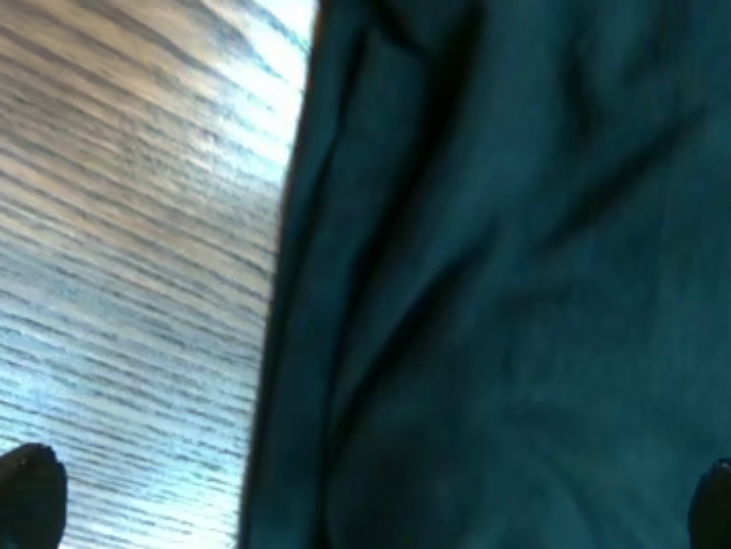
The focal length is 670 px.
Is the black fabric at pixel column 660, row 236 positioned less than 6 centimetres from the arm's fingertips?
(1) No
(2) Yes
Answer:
(1)
